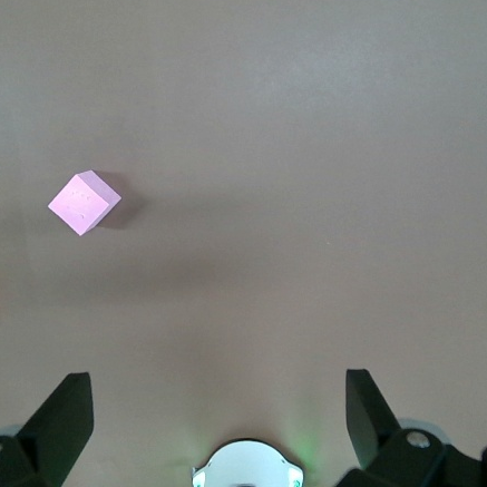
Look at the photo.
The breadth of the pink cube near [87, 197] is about 3.0 in.
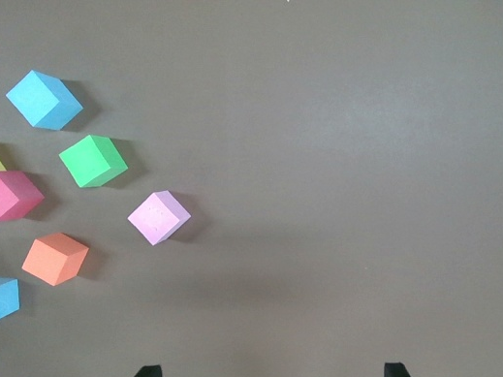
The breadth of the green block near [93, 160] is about 3.2 in.
